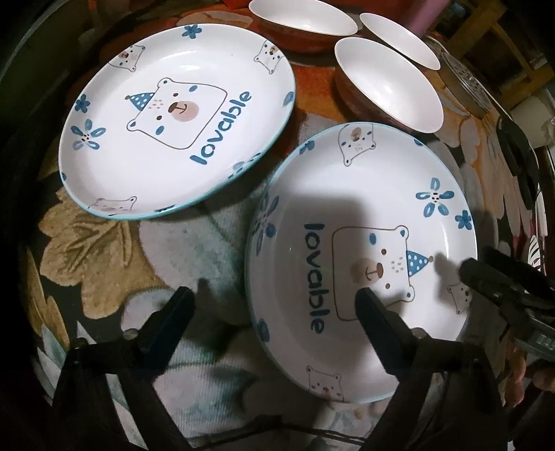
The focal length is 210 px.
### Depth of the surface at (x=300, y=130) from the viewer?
Roughly 15.3 cm.

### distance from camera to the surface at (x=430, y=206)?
About 14.7 cm.

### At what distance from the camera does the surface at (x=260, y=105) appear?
It's 13.7 cm away.

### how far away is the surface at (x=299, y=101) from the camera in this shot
Around 15.6 cm.

